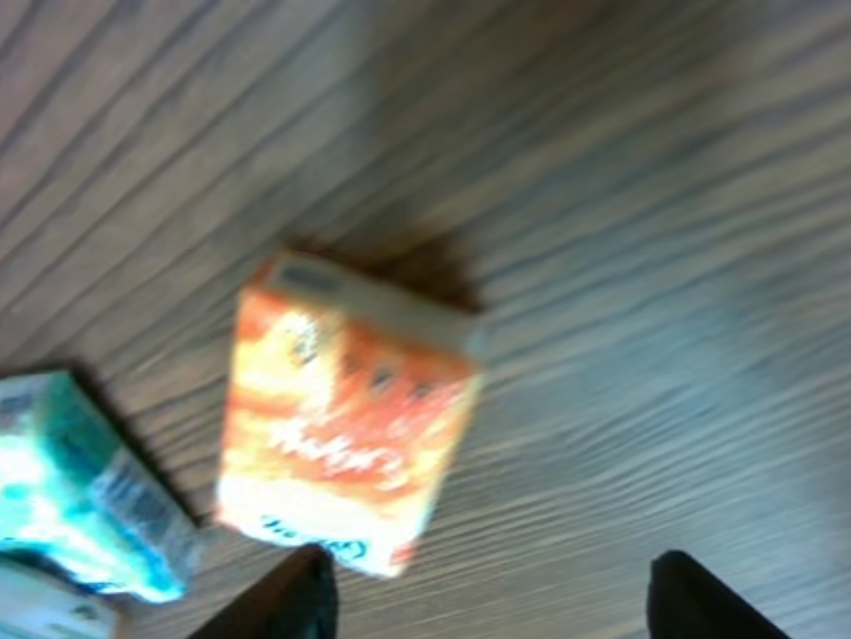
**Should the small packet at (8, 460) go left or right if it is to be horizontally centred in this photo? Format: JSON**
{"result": "right"}

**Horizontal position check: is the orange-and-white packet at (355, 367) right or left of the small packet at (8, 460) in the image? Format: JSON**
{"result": "right"}

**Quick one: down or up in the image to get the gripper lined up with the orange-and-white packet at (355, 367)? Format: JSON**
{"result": "up"}

